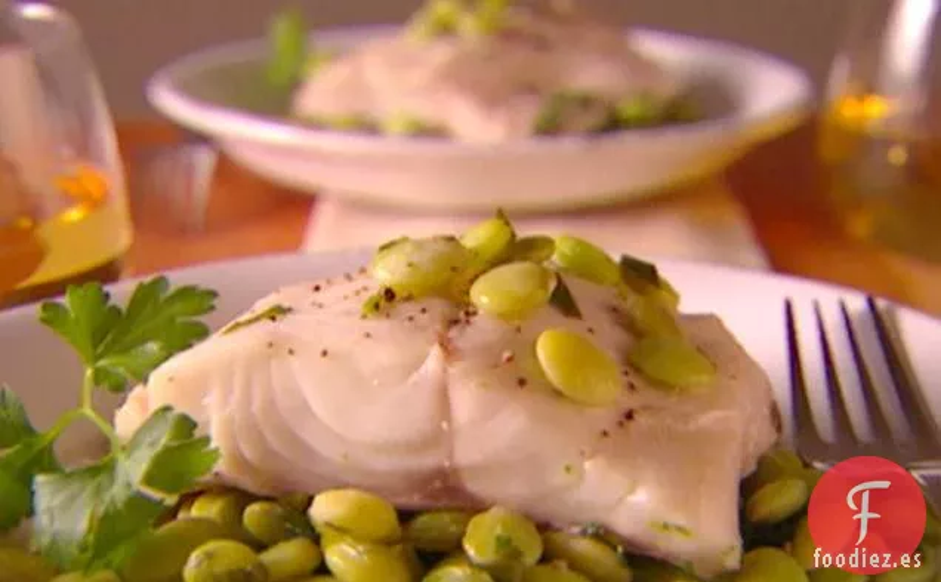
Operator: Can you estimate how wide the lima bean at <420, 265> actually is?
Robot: 1.2 cm
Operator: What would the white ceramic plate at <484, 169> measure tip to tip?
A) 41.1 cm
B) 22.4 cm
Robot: B
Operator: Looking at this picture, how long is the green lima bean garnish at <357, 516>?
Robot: 1.8 cm
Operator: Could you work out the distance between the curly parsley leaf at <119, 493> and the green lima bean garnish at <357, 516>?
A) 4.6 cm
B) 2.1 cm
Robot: A
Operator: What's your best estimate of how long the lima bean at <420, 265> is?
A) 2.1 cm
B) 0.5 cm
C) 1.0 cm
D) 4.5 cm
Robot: A
